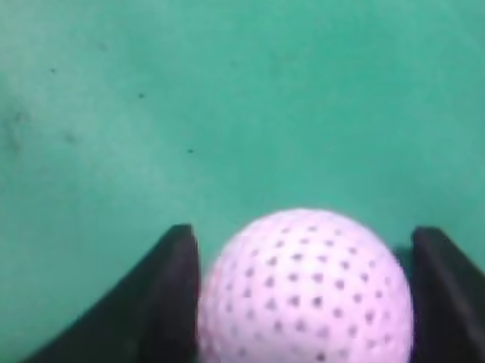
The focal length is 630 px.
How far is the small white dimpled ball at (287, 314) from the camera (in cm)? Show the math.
Physical size ≈ 3.9 cm
Endpoints: (198, 314), (412, 314)
Apparent size = 412 - 198 = 214 px
Distance = focal length × physical size / apparent size = 630 × 3.9 / 214 = 11.5 cm
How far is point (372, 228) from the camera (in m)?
0.143
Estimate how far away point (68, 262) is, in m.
0.145
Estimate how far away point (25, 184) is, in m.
0.143
